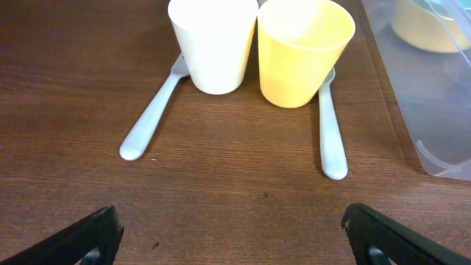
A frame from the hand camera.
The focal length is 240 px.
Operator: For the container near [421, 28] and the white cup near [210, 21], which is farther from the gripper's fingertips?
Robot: the container
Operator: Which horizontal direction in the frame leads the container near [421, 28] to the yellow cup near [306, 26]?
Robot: left
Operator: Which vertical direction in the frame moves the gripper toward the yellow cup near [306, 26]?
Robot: up
